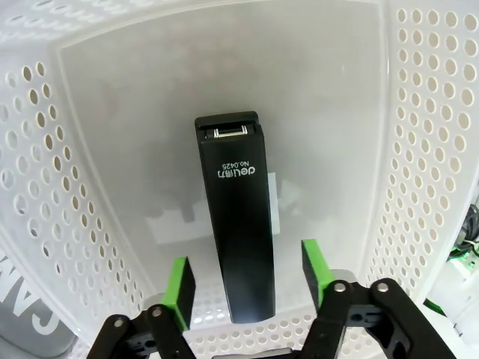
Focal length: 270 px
The camera is separated from the small black stapler by 14 cm.
Measured across, the small black stapler comes to 3 cm.
